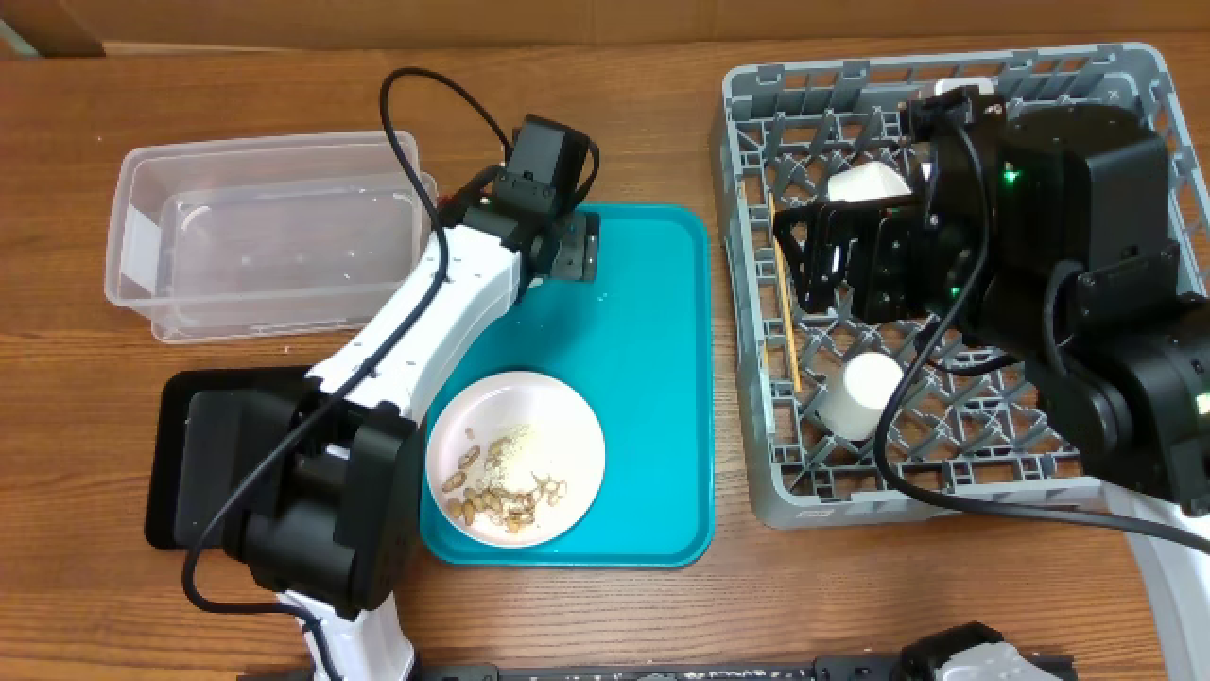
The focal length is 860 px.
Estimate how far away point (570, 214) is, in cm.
79.9
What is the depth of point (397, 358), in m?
0.502
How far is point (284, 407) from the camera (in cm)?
46.1
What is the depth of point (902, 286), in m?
0.495
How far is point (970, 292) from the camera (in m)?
0.445
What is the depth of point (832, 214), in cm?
48.1
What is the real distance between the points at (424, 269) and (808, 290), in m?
0.246
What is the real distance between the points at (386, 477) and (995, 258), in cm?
33.4
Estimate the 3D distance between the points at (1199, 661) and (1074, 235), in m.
0.191
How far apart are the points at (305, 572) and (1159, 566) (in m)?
0.422
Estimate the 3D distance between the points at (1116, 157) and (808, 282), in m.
0.183
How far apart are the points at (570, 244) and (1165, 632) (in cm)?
54.8
